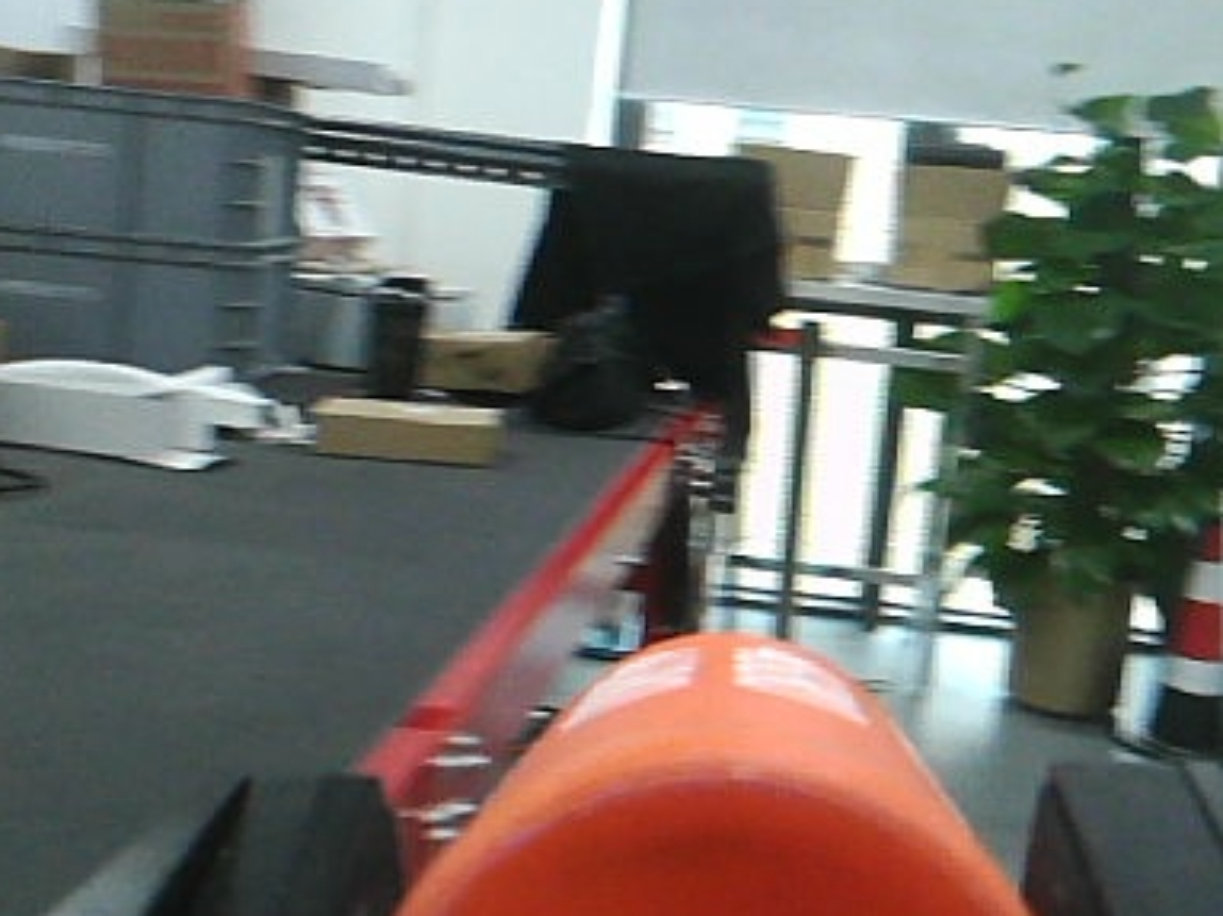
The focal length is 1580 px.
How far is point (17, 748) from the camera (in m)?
0.87
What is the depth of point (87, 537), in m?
1.43
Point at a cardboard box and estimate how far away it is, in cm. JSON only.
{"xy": [365, 429], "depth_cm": 197.5}
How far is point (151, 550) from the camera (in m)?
1.41
